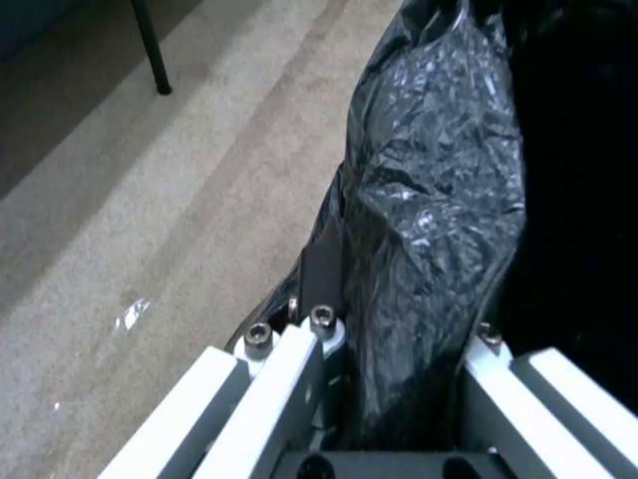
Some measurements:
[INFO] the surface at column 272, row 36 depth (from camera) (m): 0.794
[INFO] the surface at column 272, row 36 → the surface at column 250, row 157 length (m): 0.320
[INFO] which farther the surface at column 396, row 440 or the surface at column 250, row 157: surface at column 250, row 157
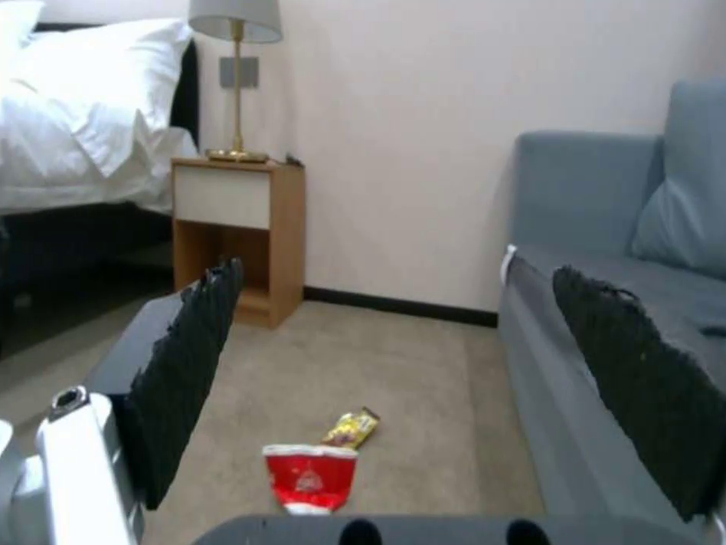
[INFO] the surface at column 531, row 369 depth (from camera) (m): 0.774
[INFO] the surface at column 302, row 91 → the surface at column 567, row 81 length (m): 1.019
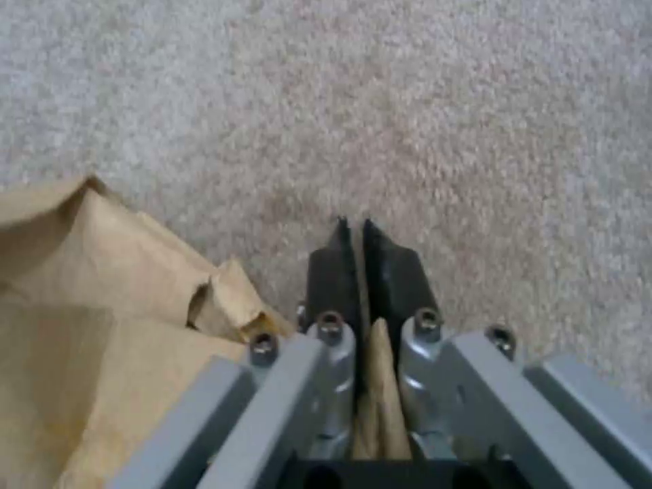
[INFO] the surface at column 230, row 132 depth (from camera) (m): 0.151
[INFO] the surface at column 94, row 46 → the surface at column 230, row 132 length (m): 0.076
